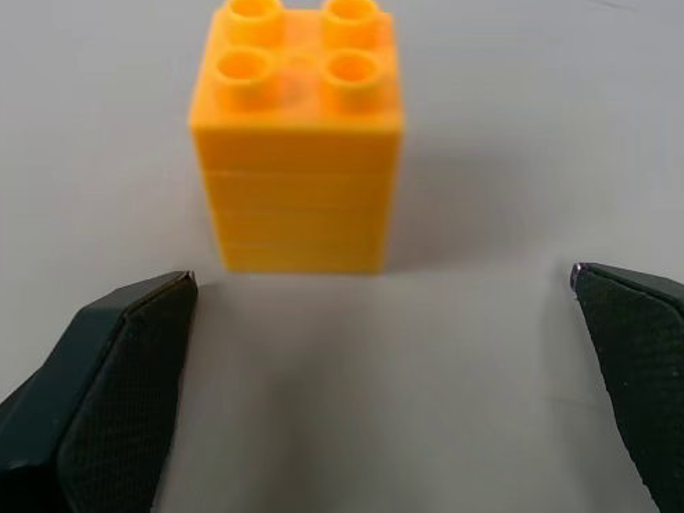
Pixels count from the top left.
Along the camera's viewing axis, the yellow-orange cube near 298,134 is 0.08 m out.
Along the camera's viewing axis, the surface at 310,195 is 0.09 m out.
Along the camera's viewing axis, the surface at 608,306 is 0.09 m out.
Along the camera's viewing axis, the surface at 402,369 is 0.10 m out.
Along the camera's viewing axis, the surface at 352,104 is 0.08 m out.
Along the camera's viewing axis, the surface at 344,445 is 0.09 m out.
